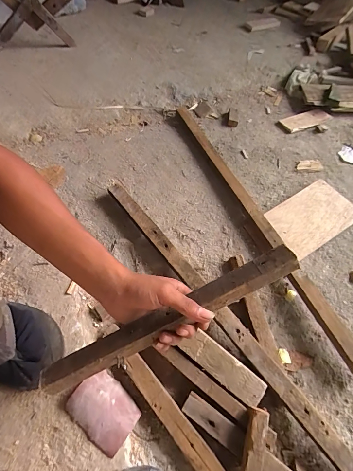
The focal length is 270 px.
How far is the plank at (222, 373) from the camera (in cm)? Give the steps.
Opposite edges: (183, 340), (259, 403)
True size ≈ 16.0 cm
Size in the image = √((259 − 183)² + (403 − 340)²) = 99 px
Depth = focal length × true size ÷ size in the image = 270 × 16.0 ÷ 99 = 43.6 cm
